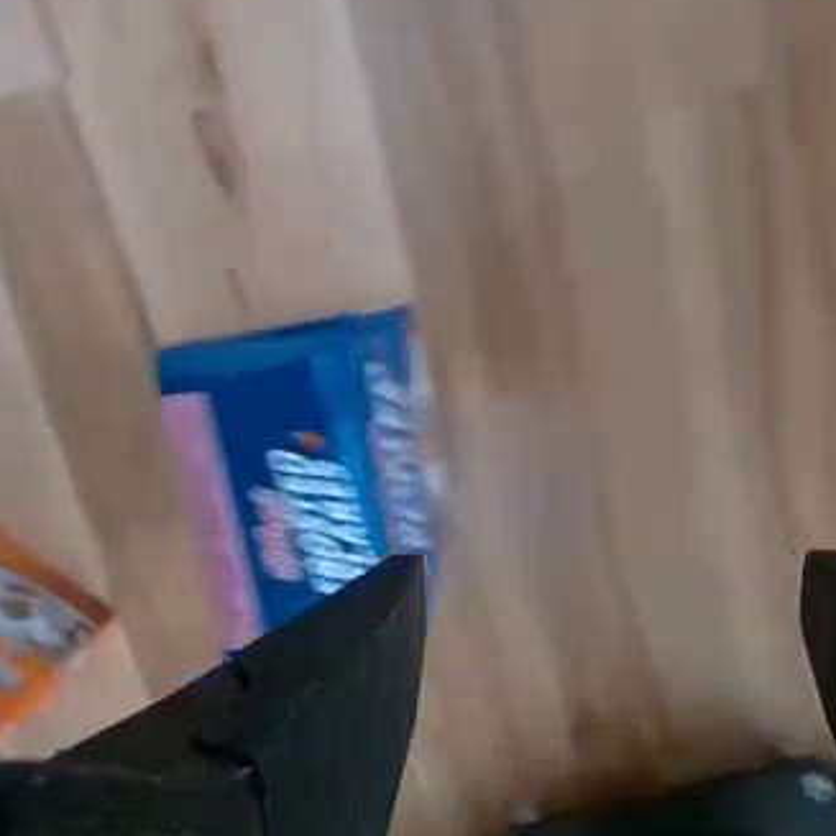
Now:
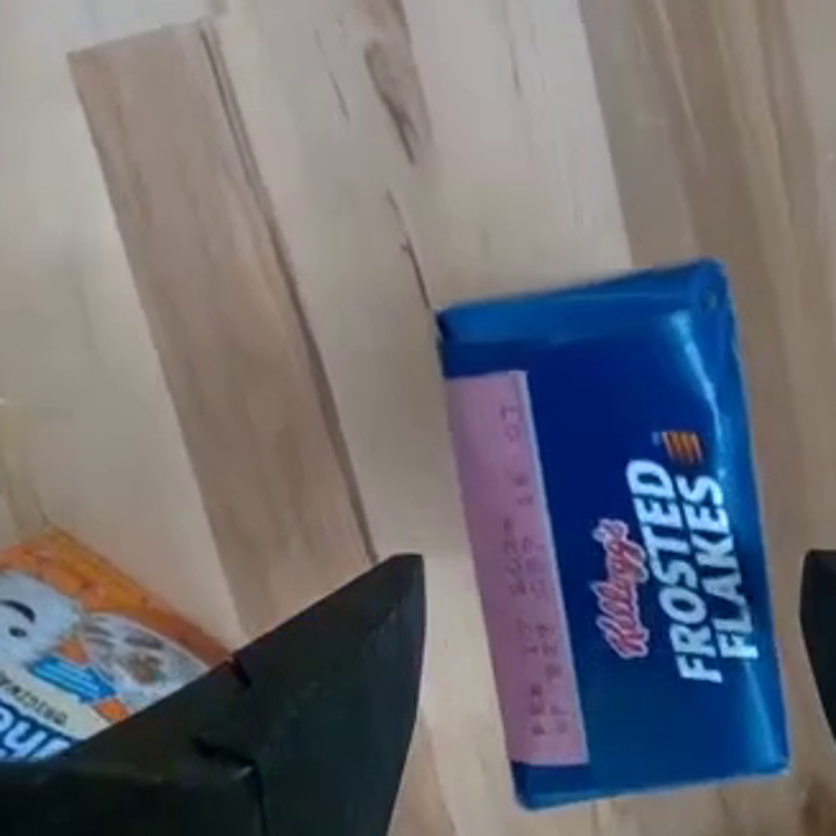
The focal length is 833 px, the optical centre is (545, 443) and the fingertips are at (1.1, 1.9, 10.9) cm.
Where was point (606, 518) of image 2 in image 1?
[257, 486]
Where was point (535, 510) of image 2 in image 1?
[217, 483]
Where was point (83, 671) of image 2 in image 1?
out of view
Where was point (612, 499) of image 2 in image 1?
[261, 475]
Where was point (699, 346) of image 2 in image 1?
[330, 375]
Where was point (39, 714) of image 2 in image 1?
out of view
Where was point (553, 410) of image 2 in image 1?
[228, 418]
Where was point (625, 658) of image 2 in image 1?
[282, 579]
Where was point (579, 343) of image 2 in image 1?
[246, 374]
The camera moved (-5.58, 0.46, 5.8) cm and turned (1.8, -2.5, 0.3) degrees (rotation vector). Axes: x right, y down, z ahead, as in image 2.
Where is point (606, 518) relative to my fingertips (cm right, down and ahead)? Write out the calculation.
Match in image 1: (257, 486)
Lens distortion: small
With the camera's turn undone = (257, 486) rotated by (-1.8, 2.5, -0.3) degrees = (297, 513)
Disparity in x = 297 - 606 = -309 px
Pixels from centre = 297 - 545 = -248 px
Depth = (focal length · move right - pixels from centre · move ahead) / disparity = (833 · (-5.58) - (-248) · 5.8) / (-309) = (-4648.14 - (-1438.4)) / (-309) = -3209.74 / (-309) = 10.4 cm
Right of the camera = (x - centre x) · depth / focal length = (606 - 545) · 10.4 / 833 = 0.8 cm
Down from the camera = (y - centre y) · depth / focal length = (518 - 443) · 10.4 / 833 = 0.9 cm
From the fingertips = (right, down, depth) - fingertips = (0.8, 0.9, 10.4) - (1.1, 1.9, 10.9) = (-0.3, -1.0, -0.5) cm
Between the fingers? maybe
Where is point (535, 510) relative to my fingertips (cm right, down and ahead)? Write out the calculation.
Match in image 1: (217, 483)
Lens distortion: small
With the camera's turn undone = (217, 483) rotated by (-1.8, 2.5, -0.3) degrees = (258, 510)
Disparity in x = 258 - 535 = -277 px
Pixels from centre = 258 - 545 = -287 px
Depth = (focal length · move right - pixels from centre · move ahead) / disparity = (833 · (-5.58) - (-287) · 5.8) / (-277) = (-4648.14 - (-1664.6)) / (-277) = -2983.54 / (-277) = 10.8 cm
Right of the camera = (x - centre x) · depth / focal length = (535 - 545) · 10.8 / 833 = -0.1 cm
Down from the camera = (y - centre y) · depth / focal length = (510 - 443) · 10.8 / 833 = 0.9 cm
From the fingertips = (right, down, depth) - fingertips = (-0.1, 0.9, 10.8) - (1.1, 1.9, 10.9) = (-1.2, -1.0, -0.1) cm
Between the fingers? yes
